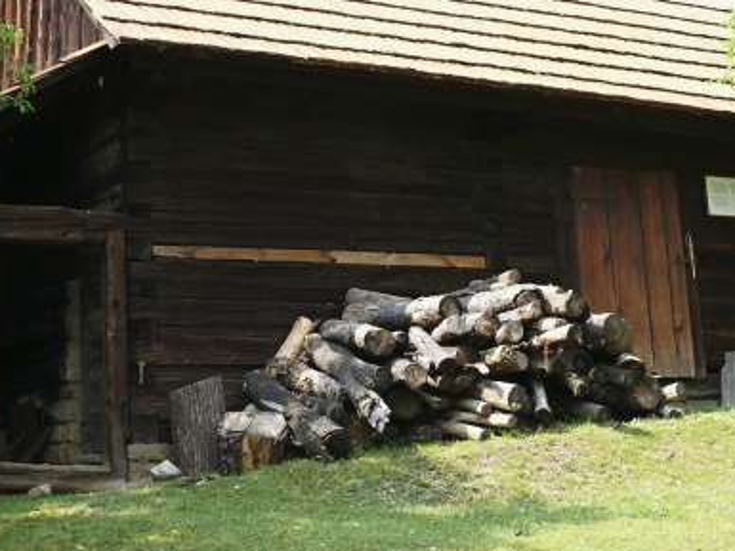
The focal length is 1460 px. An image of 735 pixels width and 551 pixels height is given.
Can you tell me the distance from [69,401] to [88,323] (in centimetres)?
76

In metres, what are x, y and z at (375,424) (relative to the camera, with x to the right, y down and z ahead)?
(0.06, 1.19, 11.80)

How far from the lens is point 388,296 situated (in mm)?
13270

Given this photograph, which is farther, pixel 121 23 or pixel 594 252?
pixel 594 252

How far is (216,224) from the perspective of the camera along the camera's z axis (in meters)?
13.0

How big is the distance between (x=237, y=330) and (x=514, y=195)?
136 inches

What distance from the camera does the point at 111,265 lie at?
12.3 metres

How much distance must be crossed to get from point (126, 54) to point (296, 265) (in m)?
2.56

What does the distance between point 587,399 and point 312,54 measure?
152 inches

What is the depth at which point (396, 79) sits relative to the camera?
13.2 meters

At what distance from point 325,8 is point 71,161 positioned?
2.85 metres

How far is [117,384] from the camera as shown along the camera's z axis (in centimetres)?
1215

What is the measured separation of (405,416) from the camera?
476 inches

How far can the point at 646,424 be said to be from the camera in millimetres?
12777

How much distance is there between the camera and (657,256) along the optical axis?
15518 millimetres

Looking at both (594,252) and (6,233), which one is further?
(594,252)

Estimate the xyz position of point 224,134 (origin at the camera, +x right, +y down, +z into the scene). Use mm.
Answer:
(-1299, -1281, 13158)

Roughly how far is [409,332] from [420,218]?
1.94 m

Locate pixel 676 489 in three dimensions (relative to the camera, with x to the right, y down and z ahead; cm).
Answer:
(230, 159, 1101)

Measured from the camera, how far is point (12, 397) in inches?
572
